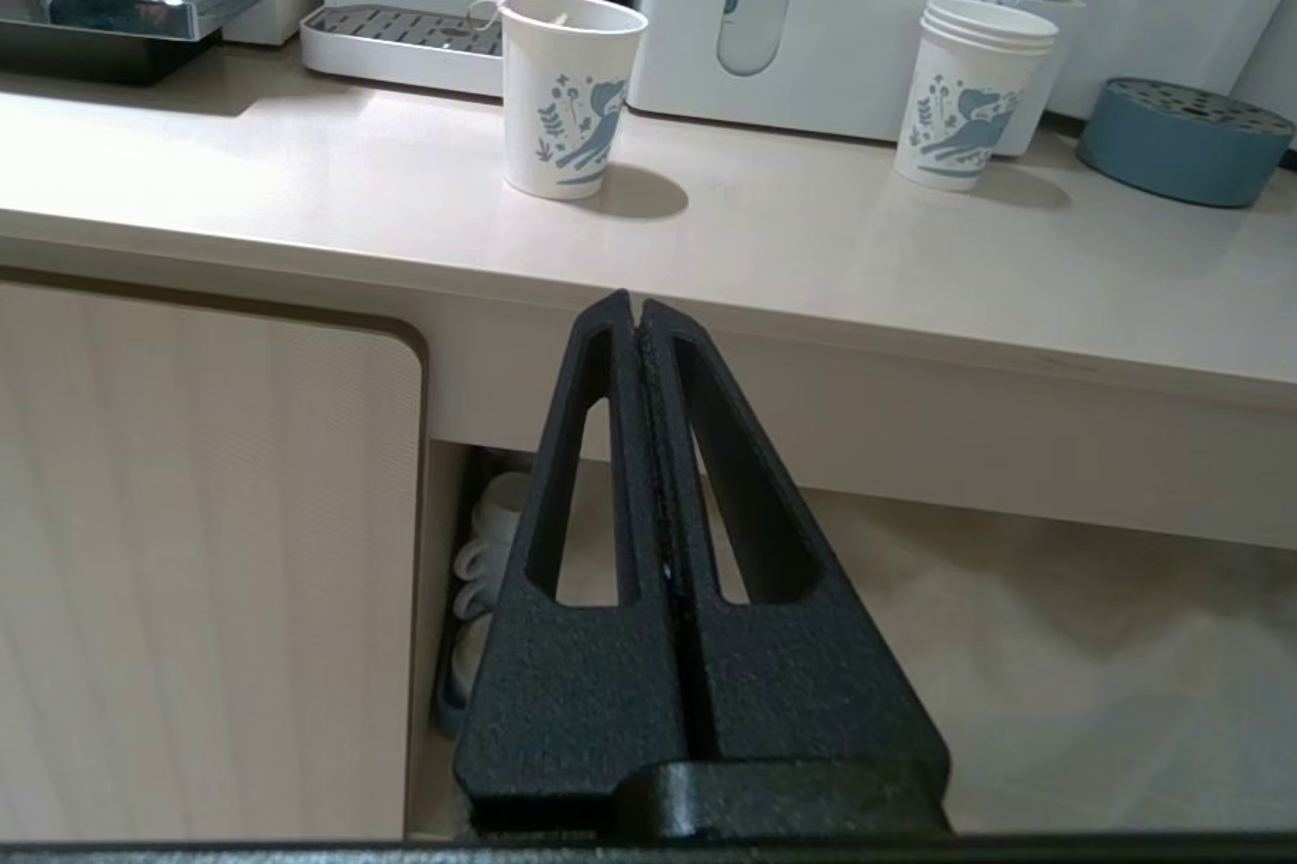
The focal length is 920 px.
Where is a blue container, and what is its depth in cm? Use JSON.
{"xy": [1193, 146], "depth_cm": 59.3}
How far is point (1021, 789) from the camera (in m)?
0.715
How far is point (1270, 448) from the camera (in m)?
0.444
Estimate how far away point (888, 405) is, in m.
0.442
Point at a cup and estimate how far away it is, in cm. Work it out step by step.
Position in the image: (985, 40)
Endpoints: (948, 189), (994, 4)
Apparent size = √((994 − 948)² + (189 − 4)²) = 191 px
Actual size ≈ 11.3 cm
Depth = focal length × actual size ÷ apparent size = 920 × 11.3 ÷ 191 = 54.4 cm
